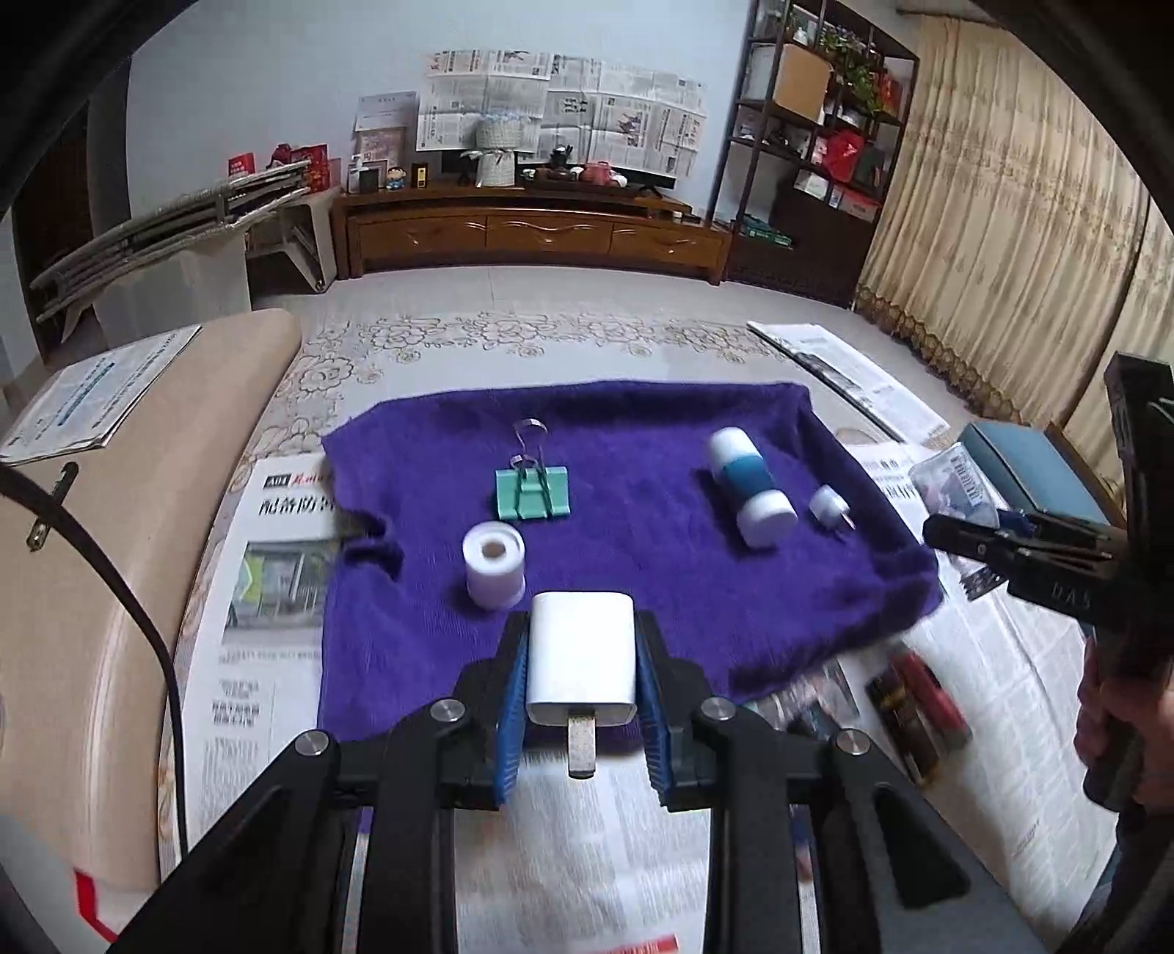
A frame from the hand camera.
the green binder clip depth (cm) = 25.5
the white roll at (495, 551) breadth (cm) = 2.6
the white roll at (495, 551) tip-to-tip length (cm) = 4.2
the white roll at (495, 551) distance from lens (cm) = 21.1
